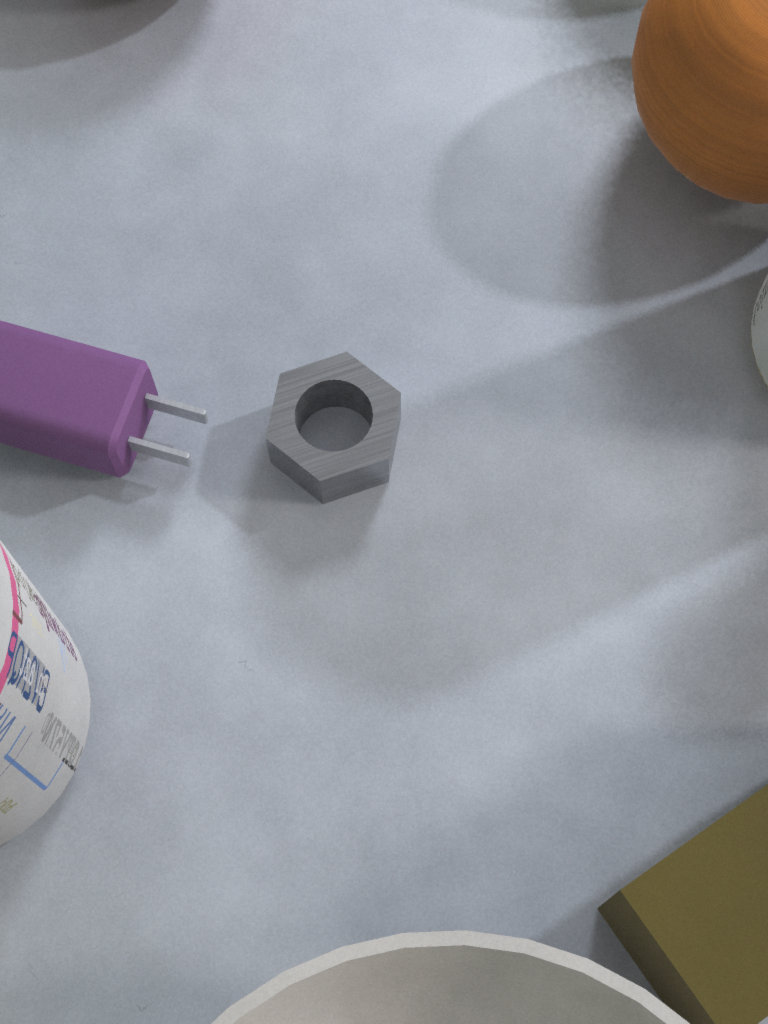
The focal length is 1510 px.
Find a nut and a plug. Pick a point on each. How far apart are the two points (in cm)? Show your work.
Nut: at (319, 394), depth ~ 40.0 cm
Plug: at (80, 402), depth ~ 38.5 cm
Gap in the image plane ~ 6.0 cm
Depth gap = 40.0 - 38.5 = 1.5 cm
Distance = sqrt(gap in the image plane**2 + depth gap**2) = sqrt(6.0**2 + 1.5**2) = 6.2 cm
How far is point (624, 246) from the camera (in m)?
0.426
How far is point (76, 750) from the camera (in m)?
0.365
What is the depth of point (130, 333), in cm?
41.7
